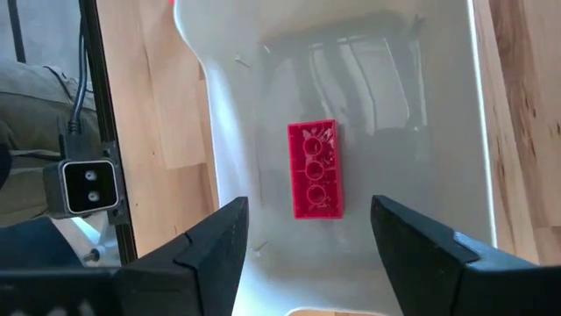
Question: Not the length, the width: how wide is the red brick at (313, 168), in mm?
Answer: Approx. 33 millimeters

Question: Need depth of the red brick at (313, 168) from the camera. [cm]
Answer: Approx. 19.2 centimeters

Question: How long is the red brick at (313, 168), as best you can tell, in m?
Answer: Approx. 0.065 meters

